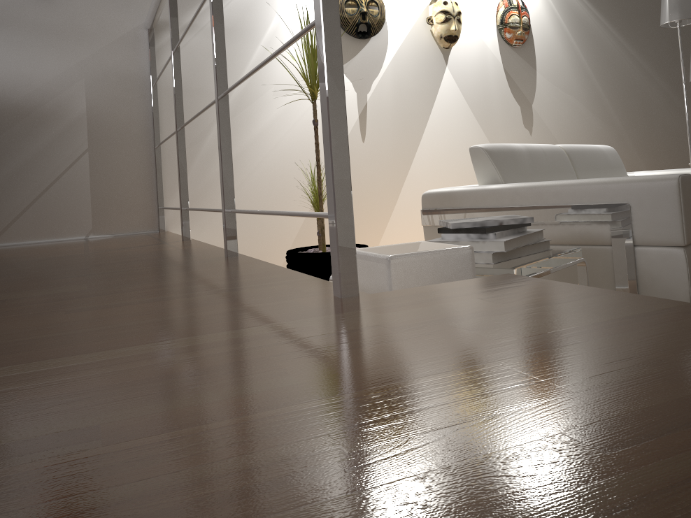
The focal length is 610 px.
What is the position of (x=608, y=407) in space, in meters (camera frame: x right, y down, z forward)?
(0.18, 0.10, 0.43)

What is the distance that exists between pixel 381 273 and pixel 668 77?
410 centimetres

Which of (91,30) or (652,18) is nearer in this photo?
(91,30)

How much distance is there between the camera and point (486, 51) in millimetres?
3663

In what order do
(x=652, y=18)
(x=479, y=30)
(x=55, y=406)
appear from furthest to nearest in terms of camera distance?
(x=652, y=18) > (x=479, y=30) > (x=55, y=406)

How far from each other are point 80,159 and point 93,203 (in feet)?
0.69

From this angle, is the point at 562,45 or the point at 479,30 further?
the point at 562,45

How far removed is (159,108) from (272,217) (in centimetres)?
80

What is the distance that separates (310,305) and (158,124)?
235cm

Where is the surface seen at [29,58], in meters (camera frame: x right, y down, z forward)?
(-1.45, -0.91, 2.70)

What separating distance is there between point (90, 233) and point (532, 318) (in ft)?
8.54

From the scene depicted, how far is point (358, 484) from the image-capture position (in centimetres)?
35

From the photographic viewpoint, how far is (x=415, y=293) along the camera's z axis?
888 millimetres

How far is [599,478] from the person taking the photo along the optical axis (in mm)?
337

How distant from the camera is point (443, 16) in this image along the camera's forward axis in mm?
3405

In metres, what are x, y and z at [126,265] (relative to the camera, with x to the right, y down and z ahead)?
(-0.54, 0.02, 1.54)

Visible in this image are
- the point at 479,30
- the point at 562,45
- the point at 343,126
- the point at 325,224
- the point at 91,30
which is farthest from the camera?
the point at 562,45

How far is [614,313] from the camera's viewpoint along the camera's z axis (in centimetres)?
69

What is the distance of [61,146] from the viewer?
279 cm

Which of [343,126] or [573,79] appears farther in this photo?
[573,79]

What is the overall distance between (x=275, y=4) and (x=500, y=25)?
1463mm

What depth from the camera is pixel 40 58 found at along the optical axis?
8.91 feet

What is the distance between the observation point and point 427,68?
3.51 meters
